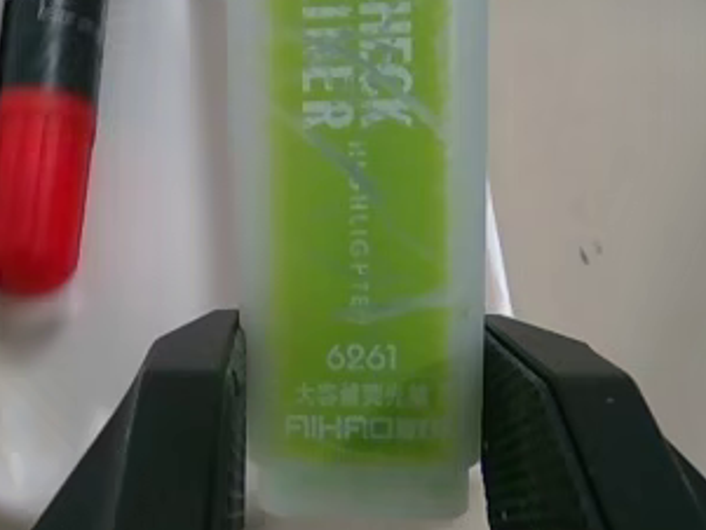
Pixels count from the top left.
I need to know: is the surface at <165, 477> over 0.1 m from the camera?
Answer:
No
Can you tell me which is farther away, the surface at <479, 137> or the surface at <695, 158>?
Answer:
surface at <695, 158>
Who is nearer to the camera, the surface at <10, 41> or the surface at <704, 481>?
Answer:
surface at <704, 481>
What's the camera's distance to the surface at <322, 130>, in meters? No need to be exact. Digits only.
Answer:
0.09
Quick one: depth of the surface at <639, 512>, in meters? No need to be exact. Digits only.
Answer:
0.07
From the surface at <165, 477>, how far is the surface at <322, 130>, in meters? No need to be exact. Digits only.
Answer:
0.04
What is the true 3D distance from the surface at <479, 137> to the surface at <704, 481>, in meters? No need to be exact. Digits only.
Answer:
0.04
